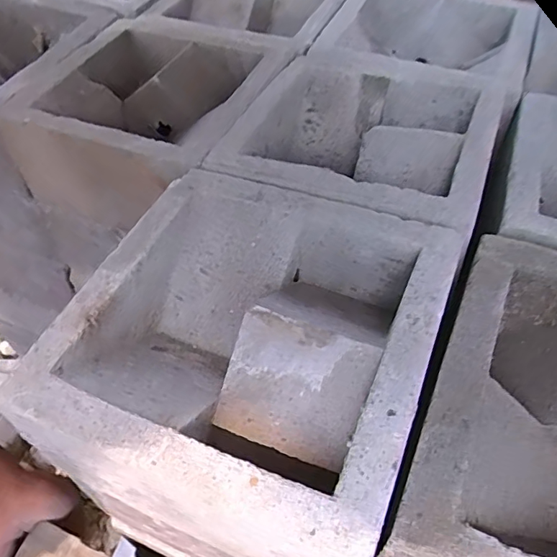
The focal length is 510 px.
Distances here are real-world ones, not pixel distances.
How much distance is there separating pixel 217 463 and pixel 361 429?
67 millimetres

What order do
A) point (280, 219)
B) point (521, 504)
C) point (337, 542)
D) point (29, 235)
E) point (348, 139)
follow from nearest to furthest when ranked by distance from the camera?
point (337, 542), point (521, 504), point (280, 219), point (348, 139), point (29, 235)

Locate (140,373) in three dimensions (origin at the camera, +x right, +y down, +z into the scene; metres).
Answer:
(-0.079, 0.054, 0.293)

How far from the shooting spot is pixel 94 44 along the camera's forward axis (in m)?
0.512

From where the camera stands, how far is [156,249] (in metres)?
0.326

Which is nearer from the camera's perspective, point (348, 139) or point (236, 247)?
point (236, 247)

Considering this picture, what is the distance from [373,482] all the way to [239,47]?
43.3cm

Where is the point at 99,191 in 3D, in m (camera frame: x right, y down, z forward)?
(-0.158, -0.077, 0.453)

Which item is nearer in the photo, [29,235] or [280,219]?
[280,219]

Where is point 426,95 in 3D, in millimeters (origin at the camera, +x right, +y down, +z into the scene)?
(135, -168, 470)

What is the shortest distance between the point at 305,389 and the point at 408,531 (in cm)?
8.3

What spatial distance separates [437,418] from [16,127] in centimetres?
40.5

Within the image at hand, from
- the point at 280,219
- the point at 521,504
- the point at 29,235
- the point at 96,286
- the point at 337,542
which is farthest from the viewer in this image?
the point at 29,235

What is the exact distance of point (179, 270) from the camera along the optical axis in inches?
13.94

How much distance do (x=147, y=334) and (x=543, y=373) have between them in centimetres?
24.9

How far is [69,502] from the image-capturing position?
0.418 m

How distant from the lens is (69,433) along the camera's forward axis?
24.4cm

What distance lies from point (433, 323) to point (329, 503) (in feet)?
0.355

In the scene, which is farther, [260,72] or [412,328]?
[260,72]

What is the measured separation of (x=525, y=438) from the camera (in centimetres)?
26.8

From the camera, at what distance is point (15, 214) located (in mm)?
541

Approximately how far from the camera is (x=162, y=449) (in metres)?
0.235

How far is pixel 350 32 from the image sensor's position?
0.559m
